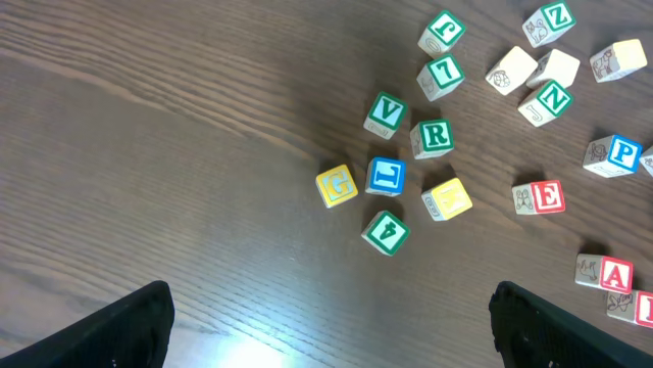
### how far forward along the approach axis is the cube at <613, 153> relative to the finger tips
About 22.7 centimeters, forward only.

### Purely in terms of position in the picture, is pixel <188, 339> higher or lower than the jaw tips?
Pixel <188, 339> is lower in the picture.

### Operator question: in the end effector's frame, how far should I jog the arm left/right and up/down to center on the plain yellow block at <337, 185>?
Shift 0.8 centimeters to the right and 6.0 centimeters down.

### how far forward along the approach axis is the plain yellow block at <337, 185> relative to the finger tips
About 19.8 centimeters, forward only.

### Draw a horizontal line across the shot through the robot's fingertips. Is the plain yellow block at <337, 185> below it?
Nope.

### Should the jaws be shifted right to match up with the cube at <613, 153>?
Yep

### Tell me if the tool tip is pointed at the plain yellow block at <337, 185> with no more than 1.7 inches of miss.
Nope

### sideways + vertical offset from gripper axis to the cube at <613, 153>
To line the gripper up with the cube at <613, 153> in its own frame, it should move 27.5 centimeters to the right and 4.0 centimeters down.

